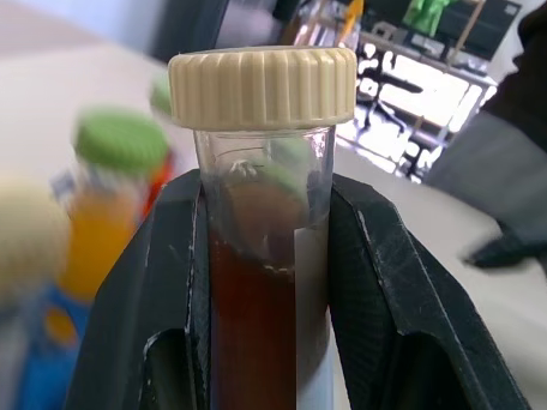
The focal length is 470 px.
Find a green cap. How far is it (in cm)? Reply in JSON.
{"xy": [121, 140], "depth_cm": 17.4}
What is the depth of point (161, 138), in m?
0.189
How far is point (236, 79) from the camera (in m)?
0.075
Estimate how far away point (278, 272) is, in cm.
8.1
